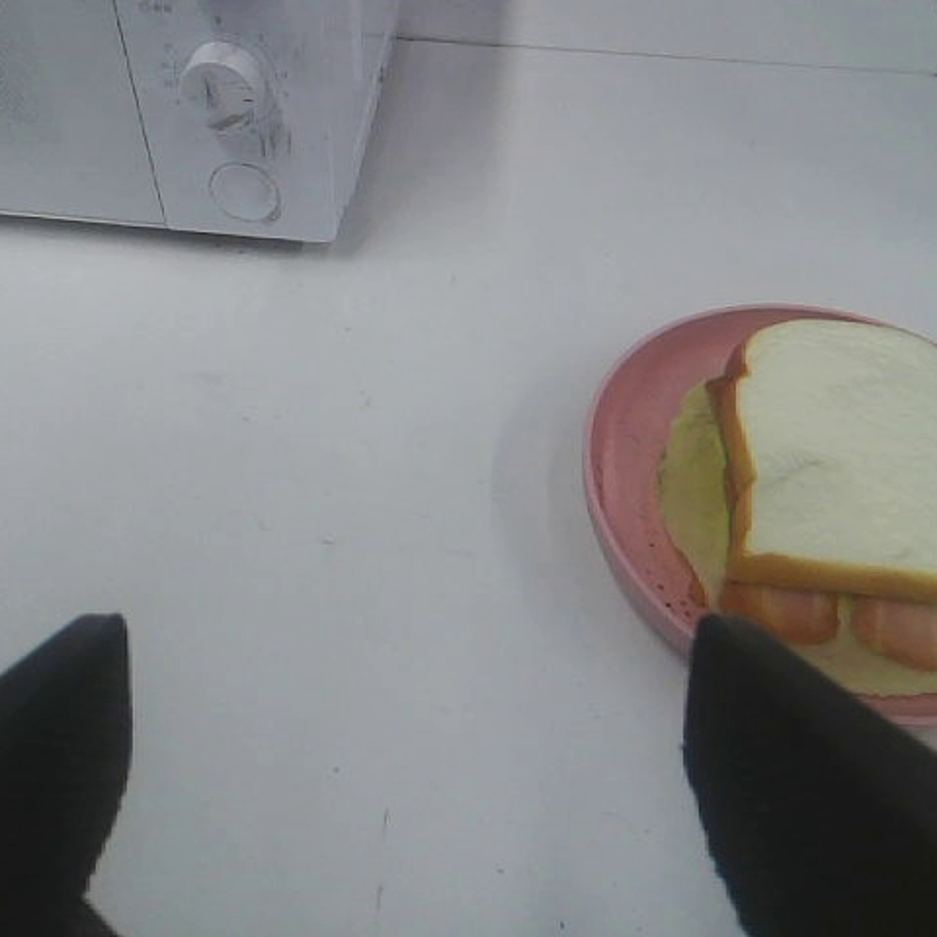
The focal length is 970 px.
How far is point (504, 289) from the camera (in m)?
0.529
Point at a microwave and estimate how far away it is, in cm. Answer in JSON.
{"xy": [182, 116], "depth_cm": 47.1}
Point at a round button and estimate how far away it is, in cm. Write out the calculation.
Pixel: (243, 190)
Edges: (210, 187), (278, 197)
Apparent size = √((278 − 210)² + (197 − 187)²) = 69 px
Actual size ≈ 3.5 cm
Depth = focal length × actual size ÷ apparent size = 970 × 3.5 ÷ 69 = 49.2 cm
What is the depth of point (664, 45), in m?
0.691
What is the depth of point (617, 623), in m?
0.400
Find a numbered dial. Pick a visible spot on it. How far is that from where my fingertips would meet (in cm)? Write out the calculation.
Where the fingertips would meet: at (415, 684), depth ≈ 12.0 cm
Numbered dial: at (225, 77), depth ≈ 43.4 cm
Forward = object depth − fingertip depth = 43.4 − 12.0 = 31.4 cm
Right of the fingertips ≈ -8.4 cm
Down from the fingertips ≈ -18.8 cm
Total distance = √(forward² + right² + down²) = √(31.4² + (-8.4)² + (-18.8)²) = 37.5 cm
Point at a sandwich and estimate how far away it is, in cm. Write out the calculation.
Pixel: (863, 531)
Edges: (770, 326), (910, 690)
Apparent size = √((910 − 770)² + (690 − 326)²) = 390 px
Actual size ≈ 16.0 cm
Depth = focal length × actual size ÷ apparent size = 970 × 16.0 ÷ 390 = 39.8 cm
